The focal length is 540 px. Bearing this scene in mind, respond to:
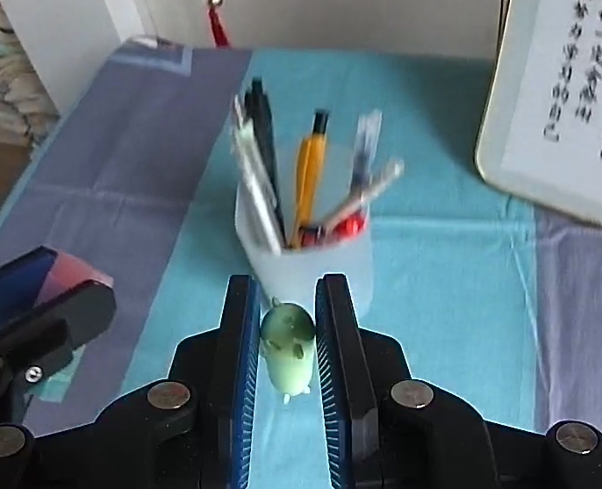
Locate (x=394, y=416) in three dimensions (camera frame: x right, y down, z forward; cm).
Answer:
(1.5, 2.8, 8.2)

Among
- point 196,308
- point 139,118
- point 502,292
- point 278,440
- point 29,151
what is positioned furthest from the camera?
point 29,151

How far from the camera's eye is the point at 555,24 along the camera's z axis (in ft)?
0.967

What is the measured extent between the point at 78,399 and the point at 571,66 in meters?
0.386

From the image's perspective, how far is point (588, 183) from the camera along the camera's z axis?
0.331 metres

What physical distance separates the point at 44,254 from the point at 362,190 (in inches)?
5.59

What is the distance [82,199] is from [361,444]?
1.315 feet

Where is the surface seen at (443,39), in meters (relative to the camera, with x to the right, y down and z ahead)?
(0.193, -0.268, 0.665)

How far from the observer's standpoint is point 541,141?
33.7 centimetres

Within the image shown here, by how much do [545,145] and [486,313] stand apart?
12.0 centimetres

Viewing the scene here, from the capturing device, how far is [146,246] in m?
0.391

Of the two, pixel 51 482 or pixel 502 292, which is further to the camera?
pixel 502 292

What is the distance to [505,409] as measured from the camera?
292mm

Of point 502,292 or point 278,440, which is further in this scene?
point 502,292

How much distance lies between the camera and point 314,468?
29.2cm

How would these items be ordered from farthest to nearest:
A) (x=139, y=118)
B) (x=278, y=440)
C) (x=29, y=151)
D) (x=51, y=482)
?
1. (x=29, y=151)
2. (x=139, y=118)
3. (x=278, y=440)
4. (x=51, y=482)

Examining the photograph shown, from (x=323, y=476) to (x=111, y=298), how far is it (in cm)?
18.3

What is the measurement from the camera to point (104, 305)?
6.40 inches

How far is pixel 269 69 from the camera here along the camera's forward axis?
19.03 inches

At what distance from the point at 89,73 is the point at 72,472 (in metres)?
0.882

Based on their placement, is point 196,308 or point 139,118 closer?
point 196,308

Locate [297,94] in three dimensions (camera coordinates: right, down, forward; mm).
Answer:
(-2, -130, 458)

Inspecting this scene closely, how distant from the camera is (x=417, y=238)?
1.194 feet
